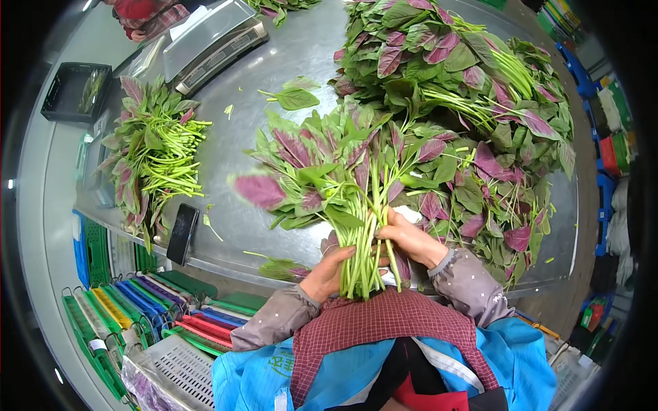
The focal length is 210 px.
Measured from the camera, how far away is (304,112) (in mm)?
467

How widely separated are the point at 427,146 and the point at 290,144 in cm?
25.9

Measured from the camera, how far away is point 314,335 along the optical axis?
0.776 feet

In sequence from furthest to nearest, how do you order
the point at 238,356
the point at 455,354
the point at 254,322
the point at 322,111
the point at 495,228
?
the point at 322,111 → the point at 495,228 → the point at 254,322 → the point at 238,356 → the point at 455,354

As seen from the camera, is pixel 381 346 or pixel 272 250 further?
pixel 272 250

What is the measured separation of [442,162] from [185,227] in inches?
25.21

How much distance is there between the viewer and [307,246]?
17.97 inches

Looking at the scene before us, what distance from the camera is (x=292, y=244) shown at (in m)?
0.463

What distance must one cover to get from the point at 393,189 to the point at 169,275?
1705mm

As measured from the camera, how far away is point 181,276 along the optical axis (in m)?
1.302

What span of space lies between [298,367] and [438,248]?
263 mm

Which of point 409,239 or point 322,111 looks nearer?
point 409,239

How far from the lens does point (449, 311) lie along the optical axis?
0.778 feet

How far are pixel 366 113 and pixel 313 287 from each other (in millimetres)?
354

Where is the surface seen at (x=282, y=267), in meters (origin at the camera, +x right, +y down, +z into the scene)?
(-0.091, 0.128, 0.455)

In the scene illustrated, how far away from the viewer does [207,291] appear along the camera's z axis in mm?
1210

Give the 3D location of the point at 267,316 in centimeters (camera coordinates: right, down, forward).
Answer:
(-8.9, 17.1, 30.0)

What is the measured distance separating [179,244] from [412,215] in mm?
591

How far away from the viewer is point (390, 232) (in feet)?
1.025

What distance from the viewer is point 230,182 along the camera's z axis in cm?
33.1

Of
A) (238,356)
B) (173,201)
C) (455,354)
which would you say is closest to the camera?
(455,354)

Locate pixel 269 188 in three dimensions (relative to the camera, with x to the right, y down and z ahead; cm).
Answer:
(-9.0, -3.6, 34.8)

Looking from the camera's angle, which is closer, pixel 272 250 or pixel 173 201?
pixel 272 250
